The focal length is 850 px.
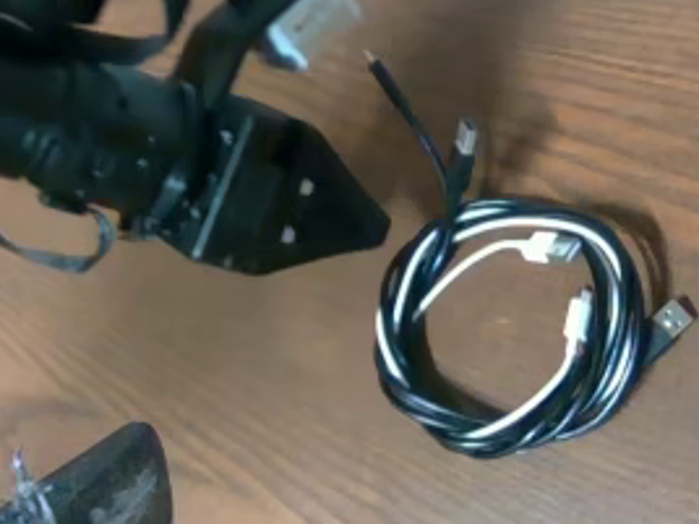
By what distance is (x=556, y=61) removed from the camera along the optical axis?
1.407 feet

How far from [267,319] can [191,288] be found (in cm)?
6.6

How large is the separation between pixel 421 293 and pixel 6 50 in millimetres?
213

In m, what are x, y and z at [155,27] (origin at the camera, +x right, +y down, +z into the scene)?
(-0.142, -0.176, 0.647)

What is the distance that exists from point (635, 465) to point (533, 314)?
0.083 metres

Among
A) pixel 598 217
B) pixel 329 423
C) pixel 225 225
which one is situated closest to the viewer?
pixel 225 225

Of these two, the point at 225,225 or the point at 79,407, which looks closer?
the point at 225,225

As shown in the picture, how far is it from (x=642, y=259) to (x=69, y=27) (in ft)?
0.815

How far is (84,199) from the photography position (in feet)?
1.071

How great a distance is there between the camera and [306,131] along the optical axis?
13.53 inches

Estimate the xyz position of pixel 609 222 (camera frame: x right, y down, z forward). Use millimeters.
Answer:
(121, -18, 382)

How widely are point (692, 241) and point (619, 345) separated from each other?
0.197 feet

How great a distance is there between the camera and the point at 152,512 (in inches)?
3.88

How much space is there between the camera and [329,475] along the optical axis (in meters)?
0.423

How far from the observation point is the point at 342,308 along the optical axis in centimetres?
45.2

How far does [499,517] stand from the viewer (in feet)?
1.201

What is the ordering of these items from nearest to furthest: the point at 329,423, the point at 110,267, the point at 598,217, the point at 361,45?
the point at 598,217
the point at 329,423
the point at 361,45
the point at 110,267

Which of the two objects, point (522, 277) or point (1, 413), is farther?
point (1, 413)

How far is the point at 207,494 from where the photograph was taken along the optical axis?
462mm

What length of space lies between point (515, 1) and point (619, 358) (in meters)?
0.221

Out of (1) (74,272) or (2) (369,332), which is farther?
(1) (74,272)

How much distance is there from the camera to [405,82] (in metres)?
0.484

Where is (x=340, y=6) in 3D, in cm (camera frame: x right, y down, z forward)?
(-0.3, -11.0, 36.1)
